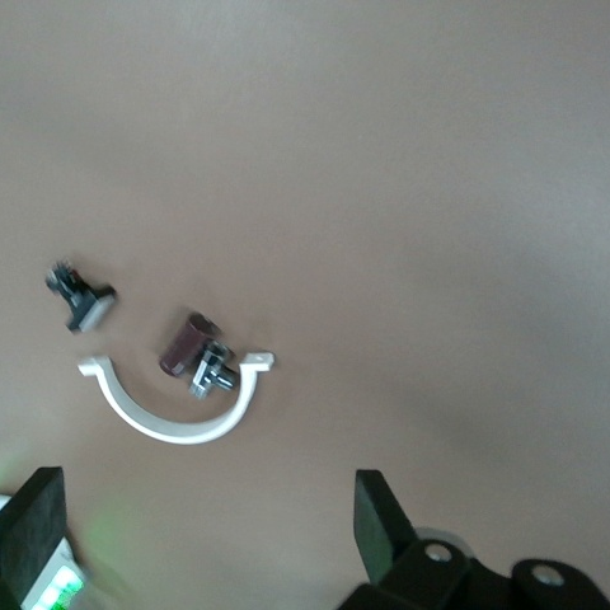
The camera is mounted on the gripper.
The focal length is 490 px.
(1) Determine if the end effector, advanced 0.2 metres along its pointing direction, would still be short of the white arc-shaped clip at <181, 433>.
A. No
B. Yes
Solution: B.
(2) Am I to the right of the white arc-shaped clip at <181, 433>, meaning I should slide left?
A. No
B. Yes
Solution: B.
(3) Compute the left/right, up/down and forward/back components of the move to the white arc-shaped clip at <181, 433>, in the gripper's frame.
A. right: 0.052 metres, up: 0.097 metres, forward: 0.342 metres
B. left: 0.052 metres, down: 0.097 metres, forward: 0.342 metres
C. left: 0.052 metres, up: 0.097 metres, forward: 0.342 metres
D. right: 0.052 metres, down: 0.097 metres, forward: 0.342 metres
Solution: B.
